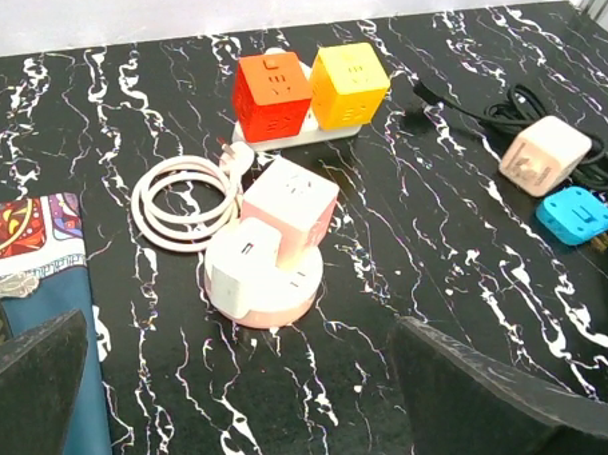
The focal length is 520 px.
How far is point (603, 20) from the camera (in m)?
0.840
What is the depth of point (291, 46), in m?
0.687
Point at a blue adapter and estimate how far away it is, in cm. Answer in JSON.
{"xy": [575, 215], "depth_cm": 51.4}
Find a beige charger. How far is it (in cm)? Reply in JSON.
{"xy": [544, 155], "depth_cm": 53.0}
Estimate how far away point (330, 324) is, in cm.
44.3
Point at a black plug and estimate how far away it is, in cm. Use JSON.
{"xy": [424, 91], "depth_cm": 63.0}
